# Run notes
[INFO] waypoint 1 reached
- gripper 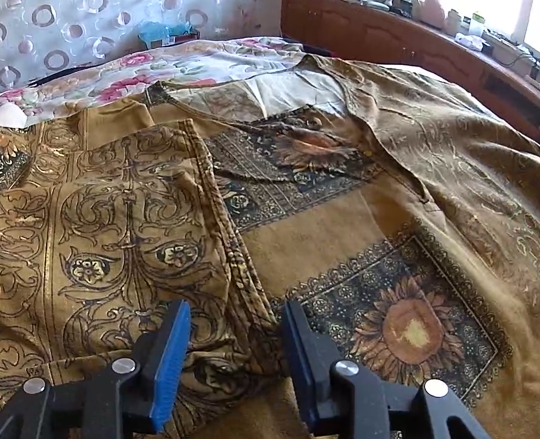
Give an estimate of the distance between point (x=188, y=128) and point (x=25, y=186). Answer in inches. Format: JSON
{"value_in": 4.7}
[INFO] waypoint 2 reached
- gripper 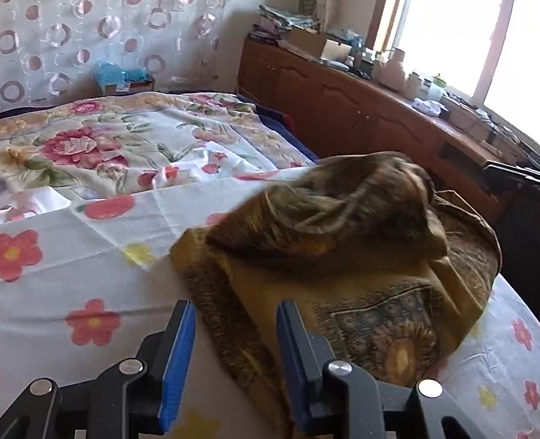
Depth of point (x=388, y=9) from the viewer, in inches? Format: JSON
{"value_in": 57.5}
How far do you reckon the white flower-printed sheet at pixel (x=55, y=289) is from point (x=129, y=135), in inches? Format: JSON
{"value_in": 33.5}
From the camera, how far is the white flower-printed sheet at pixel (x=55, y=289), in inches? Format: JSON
{"value_in": 6.4}
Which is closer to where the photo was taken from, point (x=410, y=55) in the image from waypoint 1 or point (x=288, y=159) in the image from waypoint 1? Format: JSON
{"value": "point (x=288, y=159) in the image from waypoint 1"}
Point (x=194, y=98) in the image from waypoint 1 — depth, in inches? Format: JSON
{"value_in": 9.4}
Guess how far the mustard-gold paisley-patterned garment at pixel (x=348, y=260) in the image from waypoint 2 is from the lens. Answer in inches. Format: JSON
{"value_in": 6.9}
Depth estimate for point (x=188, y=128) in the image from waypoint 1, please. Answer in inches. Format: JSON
{"value_in": 8.1}
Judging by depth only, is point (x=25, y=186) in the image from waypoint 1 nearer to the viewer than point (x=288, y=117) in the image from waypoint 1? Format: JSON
{"value": true}
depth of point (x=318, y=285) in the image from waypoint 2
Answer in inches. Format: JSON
{"value_in": 6.5}
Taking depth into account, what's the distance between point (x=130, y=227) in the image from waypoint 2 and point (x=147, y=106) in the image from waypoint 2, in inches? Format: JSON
{"value_in": 40.5}
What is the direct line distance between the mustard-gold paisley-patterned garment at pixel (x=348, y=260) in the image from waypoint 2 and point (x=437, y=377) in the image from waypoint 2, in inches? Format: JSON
{"value_in": 4.8}
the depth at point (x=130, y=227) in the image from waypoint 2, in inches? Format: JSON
{"value_in": 8.8}
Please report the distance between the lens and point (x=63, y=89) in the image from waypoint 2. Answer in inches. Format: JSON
{"value_in": 54.4}
